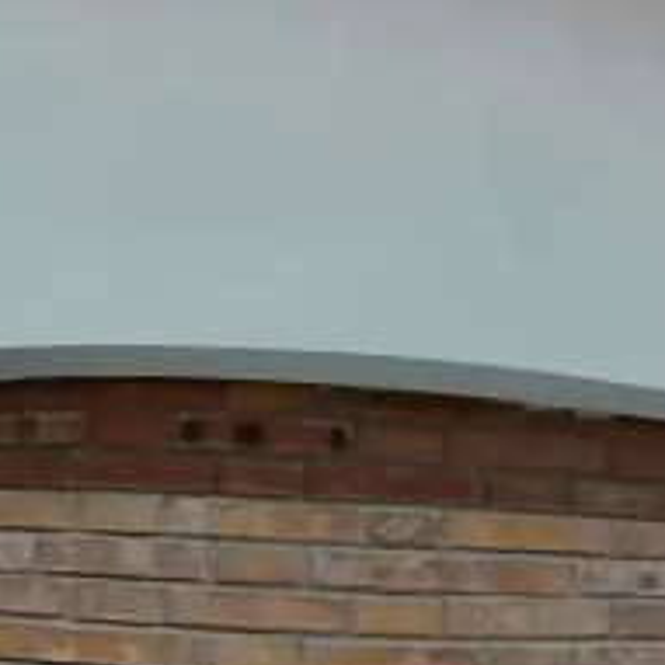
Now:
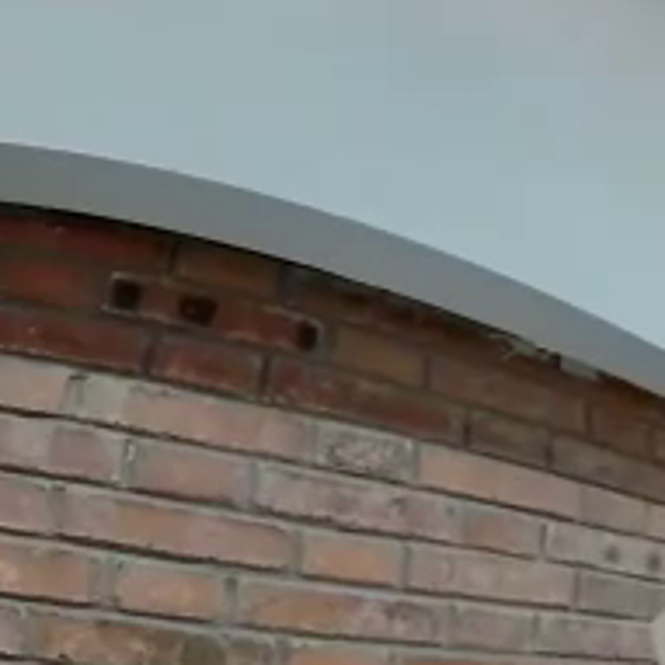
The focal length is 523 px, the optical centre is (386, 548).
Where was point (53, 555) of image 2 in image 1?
[164, 638]
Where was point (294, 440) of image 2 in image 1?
[338, 525]
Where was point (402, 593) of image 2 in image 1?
[443, 641]
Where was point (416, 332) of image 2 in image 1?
[430, 414]
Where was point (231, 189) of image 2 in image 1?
[244, 349]
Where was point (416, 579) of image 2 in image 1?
[454, 628]
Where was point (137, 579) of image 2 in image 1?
[228, 650]
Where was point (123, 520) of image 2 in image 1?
[212, 606]
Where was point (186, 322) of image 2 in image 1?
[240, 445]
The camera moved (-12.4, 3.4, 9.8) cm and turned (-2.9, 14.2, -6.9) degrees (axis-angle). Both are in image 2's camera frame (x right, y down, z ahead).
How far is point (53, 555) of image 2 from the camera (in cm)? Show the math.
Same point in image 1: (164, 638)
Lens distortion: too large to triangulate
Depth by eye ≈ 45.6 cm
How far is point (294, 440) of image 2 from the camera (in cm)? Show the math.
Same point in image 1: (338, 525)
Lens distortion: small
Corrected for the turn = (338, 525) rotated by (2.9, -14.2, 6.9) degrees = (206, 482)
Shift in x = 206 - 294 = -88 px
Pixels from centre = 206 - 386 = -180 px
Depth = (focal length · move right - pixels from centre · move ahead) / shift = (523 · (-12.4) - (-180) · 9.8) / (-88) = (-6485.2 - (-1764)) / (-88) = -4721.2 / (-88) = 53.6 cm
